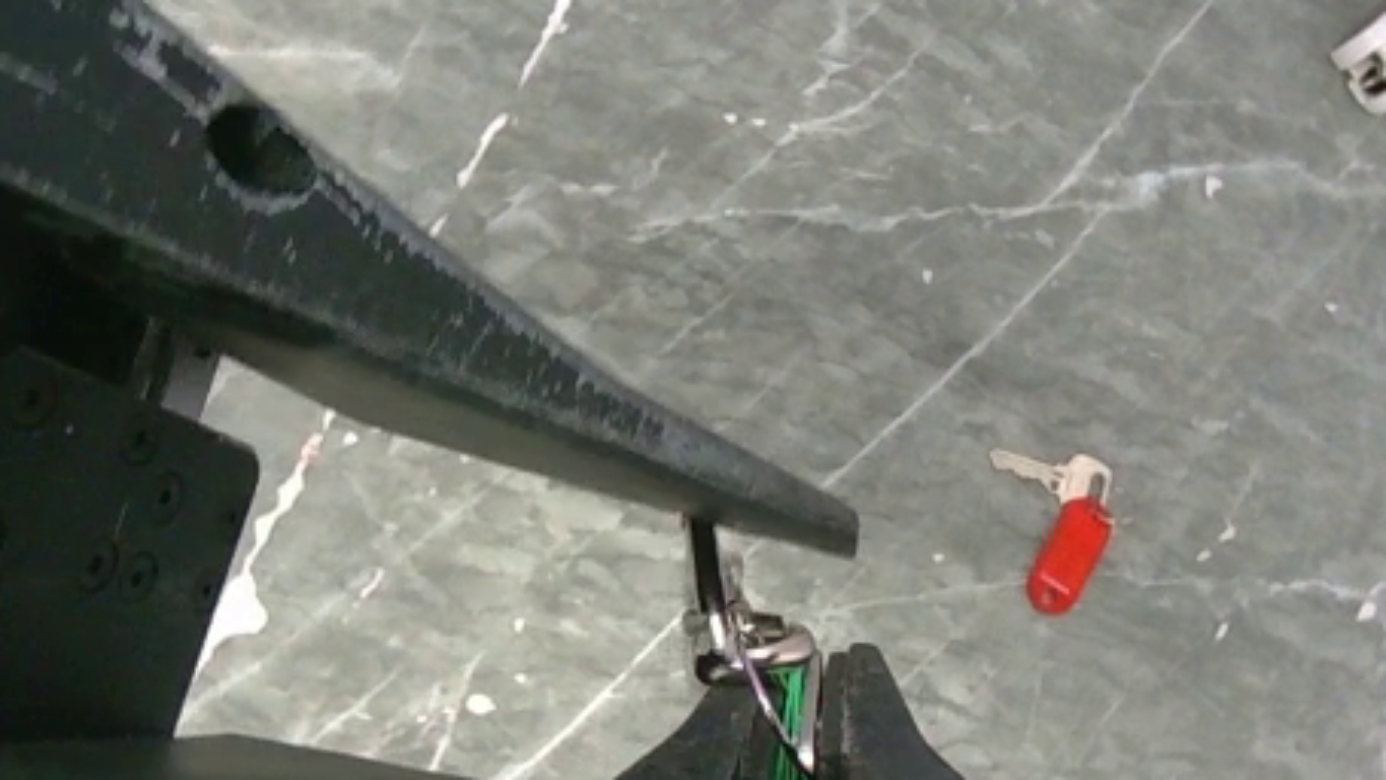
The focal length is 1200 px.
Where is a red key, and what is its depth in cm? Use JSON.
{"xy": [1067, 559], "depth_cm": 46.5}
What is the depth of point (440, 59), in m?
0.406
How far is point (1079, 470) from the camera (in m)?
0.472
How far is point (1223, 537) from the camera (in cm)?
49.5
